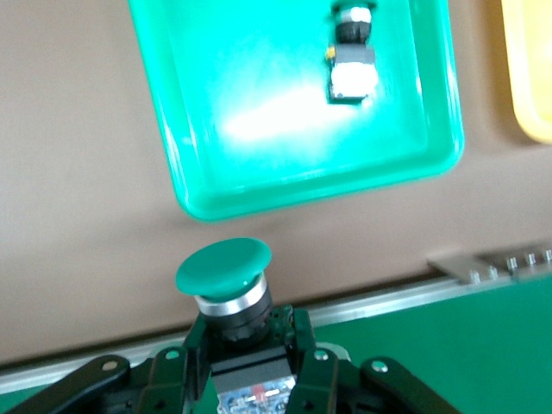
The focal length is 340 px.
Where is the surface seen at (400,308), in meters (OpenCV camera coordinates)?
(0.095, 0.077, 0.258)

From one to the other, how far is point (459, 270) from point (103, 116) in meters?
0.342

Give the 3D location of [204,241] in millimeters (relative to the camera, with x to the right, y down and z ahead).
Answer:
(-70, 31, 318)

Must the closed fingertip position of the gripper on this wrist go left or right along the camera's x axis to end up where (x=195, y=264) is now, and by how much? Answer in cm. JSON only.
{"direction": "left", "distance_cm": 2.4}

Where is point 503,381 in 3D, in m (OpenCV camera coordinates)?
(0.177, 0.136, 0.260)

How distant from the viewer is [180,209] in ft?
1.027

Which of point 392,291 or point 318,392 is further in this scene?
point 392,291

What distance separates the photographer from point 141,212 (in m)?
0.313

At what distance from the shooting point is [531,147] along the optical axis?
1.008 feet

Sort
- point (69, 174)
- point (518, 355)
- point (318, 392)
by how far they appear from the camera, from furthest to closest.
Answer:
point (69, 174)
point (518, 355)
point (318, 392)

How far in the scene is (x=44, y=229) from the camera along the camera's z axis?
0.314 meters

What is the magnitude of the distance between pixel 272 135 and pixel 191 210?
3.87 inches

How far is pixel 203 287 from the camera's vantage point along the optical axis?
12.6 cm

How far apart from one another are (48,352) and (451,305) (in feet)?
1.246

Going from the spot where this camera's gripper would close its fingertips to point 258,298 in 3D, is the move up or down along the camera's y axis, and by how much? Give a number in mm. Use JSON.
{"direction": "up", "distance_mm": 24}

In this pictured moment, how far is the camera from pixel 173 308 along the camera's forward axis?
12.89 inches

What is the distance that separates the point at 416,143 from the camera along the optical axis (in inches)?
12.05

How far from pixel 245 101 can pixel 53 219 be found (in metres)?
0.212

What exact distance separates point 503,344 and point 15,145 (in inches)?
17.73

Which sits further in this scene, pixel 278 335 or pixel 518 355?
pixel 518 355

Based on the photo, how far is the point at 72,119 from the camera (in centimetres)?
30.0

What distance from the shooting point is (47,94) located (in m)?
0.296

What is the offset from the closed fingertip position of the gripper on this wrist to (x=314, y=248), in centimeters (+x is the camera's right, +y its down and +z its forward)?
(4.5, -2.1, 15.6)

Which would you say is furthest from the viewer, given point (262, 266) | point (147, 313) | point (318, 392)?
point (147, 313)

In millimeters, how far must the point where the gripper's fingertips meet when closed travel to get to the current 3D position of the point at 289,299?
168

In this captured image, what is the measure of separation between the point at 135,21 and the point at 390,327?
12.56 inches

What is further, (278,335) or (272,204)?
(272,204)
